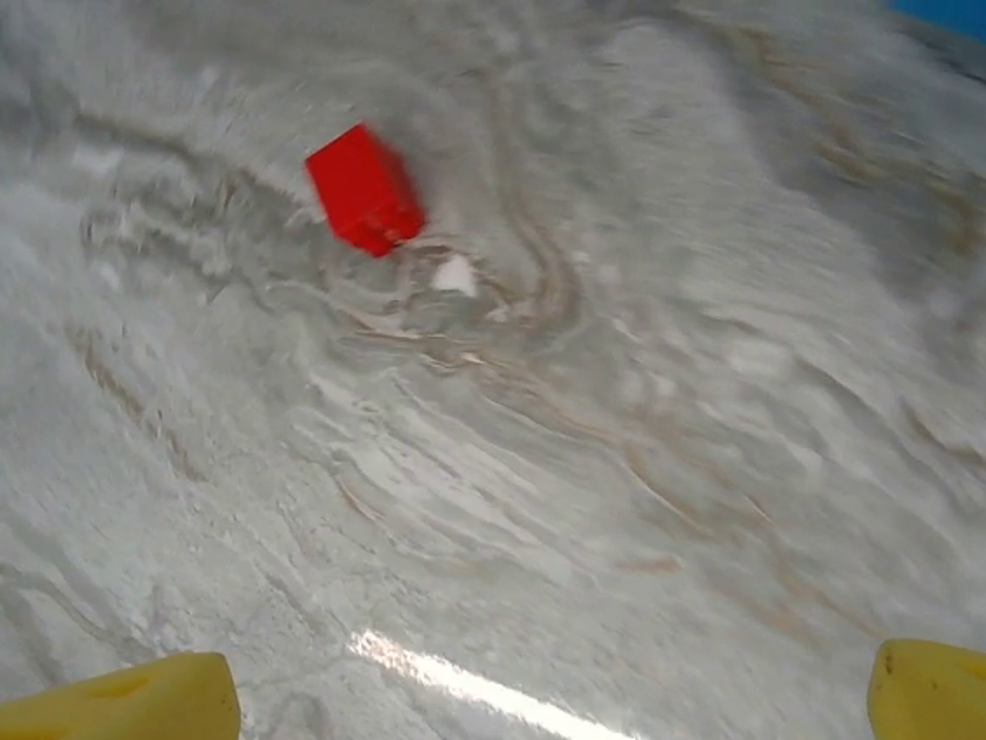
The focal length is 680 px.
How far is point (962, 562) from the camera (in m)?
0.24
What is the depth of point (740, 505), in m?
0.26
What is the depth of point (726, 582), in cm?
26.4
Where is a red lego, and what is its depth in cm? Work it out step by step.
Pixel: (374, 213)
Edge pixels: (332, 141), (398, 243)
Span in pixels = √((398 − 332)² + (243 − 141)²) = 121 px
Real span ≈ 4.9 cm
Distance from the camera = focal length × real span ÷ span in pixels = 680 × 4.9 ÷ 121 = 27.5 cm
